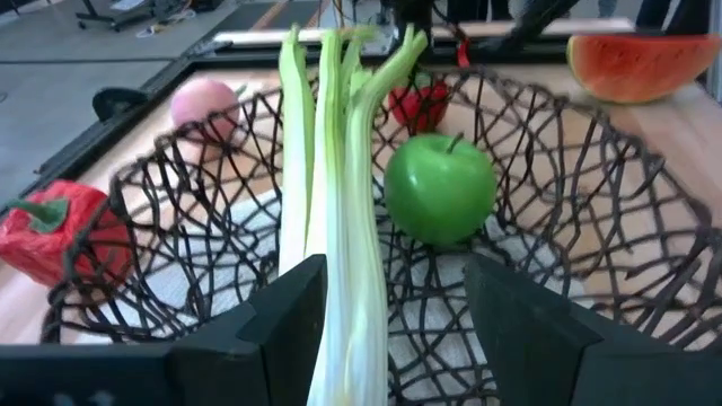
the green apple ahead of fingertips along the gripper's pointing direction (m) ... 0.136
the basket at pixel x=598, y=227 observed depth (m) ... 0.287
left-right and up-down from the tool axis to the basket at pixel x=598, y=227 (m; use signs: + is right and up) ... 0.175, -0.058
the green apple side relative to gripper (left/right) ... right
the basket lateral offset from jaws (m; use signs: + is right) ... 0.175
